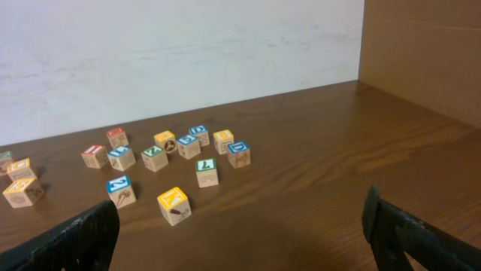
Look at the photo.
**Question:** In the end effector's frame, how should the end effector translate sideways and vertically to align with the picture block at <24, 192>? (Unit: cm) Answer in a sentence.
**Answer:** Go 31.1 cm left and 15.0 cm down.

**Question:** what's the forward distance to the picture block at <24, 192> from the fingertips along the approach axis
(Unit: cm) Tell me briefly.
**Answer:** 20.9 cm in the pointing direction.

